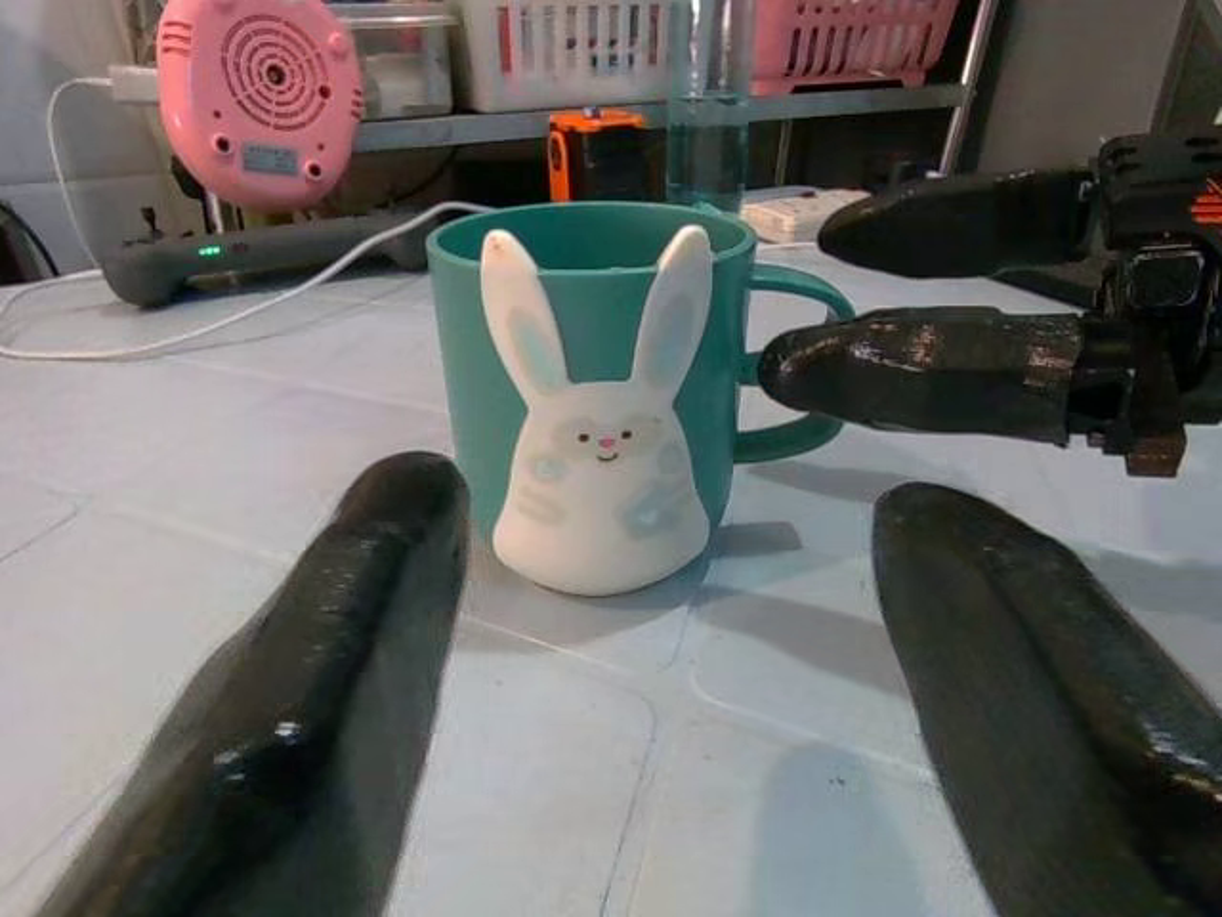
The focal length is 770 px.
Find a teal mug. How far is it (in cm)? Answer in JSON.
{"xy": [592, 319], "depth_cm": 16.5}
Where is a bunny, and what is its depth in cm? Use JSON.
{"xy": [604, 514], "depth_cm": 19.2}
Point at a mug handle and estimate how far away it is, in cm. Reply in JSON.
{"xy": [770, 444], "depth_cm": 22.2}
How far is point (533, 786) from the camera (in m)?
0.163
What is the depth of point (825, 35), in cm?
70.8
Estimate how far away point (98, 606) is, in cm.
21.7
